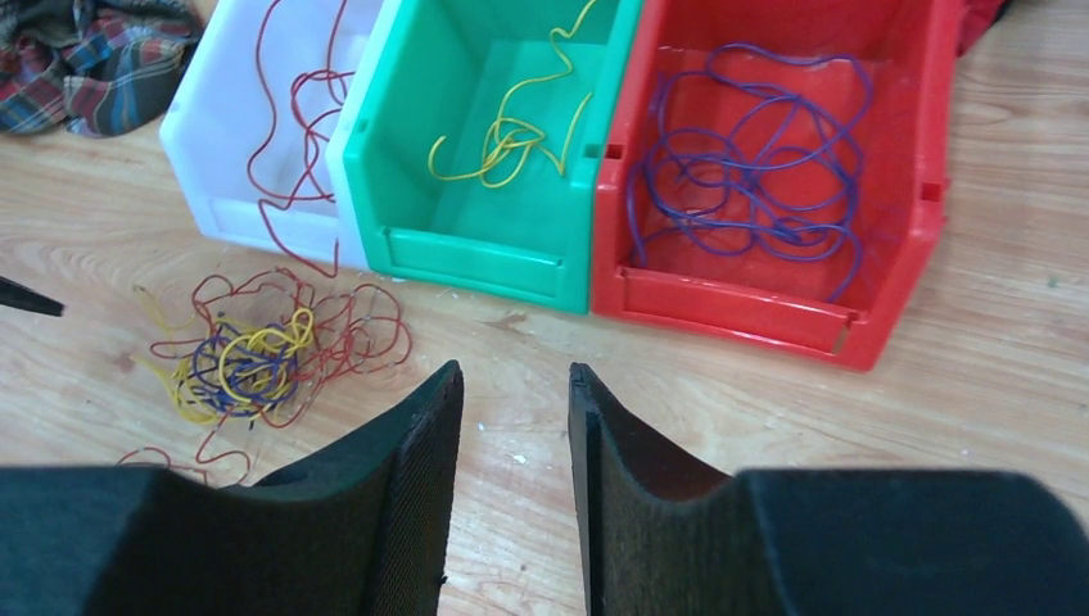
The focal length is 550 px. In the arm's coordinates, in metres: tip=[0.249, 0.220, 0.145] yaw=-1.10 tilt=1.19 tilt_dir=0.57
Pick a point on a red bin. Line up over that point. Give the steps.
Red bin: pixel (750, 298)
Spot straight below the gripper: (595, 425)
Gap right in the image ~ 0.073 m
Gap up in the image ~ 0.045 m
Image right, in the arm's axes = (cos(yaw), sin(yaw)) = (cos(-1.10), sin(-1.10)) = (0.454, -0.891)
Image up, in the arm's axes = (-sin(yaw), cos(yaw)) = (0.891, 0.454)
Move = gap right * image right + gap up * image up = 0.073 * (0.454, -0.891) + 0.045 * (0.891, 0.454) = (0.073, -0.045) m
Goal = tip + move = (0.249, 0.220) + (0.073, -0.045) = (0.322, 0.175) m
Length of the move = sqrt(0.073**2 + (-0.045)**2) = 0.086 m
Already lined up (within 0.02 m)? 0.086 >= 0.02, so no
